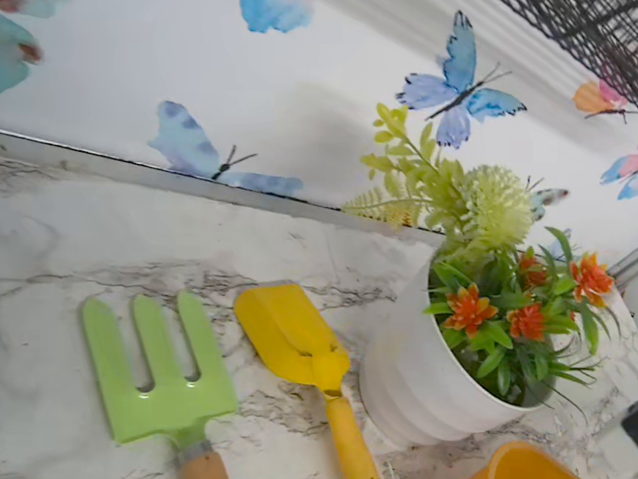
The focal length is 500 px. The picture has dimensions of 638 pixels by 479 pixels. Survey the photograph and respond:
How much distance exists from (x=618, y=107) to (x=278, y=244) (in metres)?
0.40

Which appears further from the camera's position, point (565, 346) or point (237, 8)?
point (237, 8)

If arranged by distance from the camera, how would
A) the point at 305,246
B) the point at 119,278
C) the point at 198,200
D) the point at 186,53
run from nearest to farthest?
the point at 119,278 → the point at 186,53 → the point at 198,200 → the point at 305,246

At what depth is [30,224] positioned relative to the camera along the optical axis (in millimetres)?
362

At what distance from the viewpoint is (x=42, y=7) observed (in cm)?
35.9

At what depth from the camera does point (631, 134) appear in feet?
1.82

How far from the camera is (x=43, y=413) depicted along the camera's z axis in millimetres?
301

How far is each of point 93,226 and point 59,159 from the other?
6.0 centimetres

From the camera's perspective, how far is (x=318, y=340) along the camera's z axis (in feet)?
1.23

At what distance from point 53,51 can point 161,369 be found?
201 millimetres

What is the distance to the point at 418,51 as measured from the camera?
42.1 centimetres

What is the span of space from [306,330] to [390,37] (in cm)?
22.3

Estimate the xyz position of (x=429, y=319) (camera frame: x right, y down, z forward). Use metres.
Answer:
(0.071, 0.048, 0.310)

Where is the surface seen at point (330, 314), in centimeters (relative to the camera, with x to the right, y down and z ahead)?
(1.3, 6.1, 43.3)

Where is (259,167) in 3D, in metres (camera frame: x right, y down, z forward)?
(-0.047, -0.058, 0.487)

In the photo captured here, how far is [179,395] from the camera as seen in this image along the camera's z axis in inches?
12.95

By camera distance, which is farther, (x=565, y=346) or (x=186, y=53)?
(x=186, y=53)

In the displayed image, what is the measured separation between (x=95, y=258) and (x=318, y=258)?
6.67 inches

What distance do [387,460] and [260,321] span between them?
0.452 feet

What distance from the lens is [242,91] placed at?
0.42 m

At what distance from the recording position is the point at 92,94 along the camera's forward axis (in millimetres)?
406

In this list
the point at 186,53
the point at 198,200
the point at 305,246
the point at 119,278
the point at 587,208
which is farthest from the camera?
the point at 587,208

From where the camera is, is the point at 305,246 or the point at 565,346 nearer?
the point at 565,346
